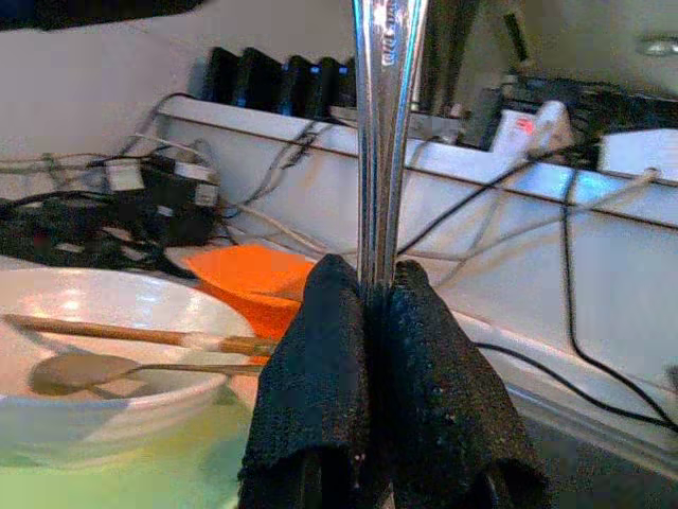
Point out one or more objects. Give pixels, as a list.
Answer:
- orange bowl (250, 278)
- white bowl (95, 319)

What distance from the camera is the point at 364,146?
82 mm

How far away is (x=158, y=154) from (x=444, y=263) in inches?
21.05

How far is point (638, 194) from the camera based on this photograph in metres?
0.414

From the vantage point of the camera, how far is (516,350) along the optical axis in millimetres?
484

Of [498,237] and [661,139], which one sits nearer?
[661,139]

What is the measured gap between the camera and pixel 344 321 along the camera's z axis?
0.231ft

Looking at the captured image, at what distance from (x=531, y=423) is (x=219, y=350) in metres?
0.324

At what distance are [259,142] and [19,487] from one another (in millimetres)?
592

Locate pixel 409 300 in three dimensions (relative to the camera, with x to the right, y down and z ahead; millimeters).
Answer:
(13, 10, 78)

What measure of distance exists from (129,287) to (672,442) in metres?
0.491

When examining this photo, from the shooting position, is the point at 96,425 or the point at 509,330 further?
the point at 509,330

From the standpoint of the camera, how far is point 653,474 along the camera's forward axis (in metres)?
0.361

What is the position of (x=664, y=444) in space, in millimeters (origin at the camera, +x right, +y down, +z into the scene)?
(305, 184, 394)

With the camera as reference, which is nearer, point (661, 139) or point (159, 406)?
point (159, 406)

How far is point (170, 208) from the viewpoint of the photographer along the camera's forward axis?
2.083 ft

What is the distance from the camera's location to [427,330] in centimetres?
6.9

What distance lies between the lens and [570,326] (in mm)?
404
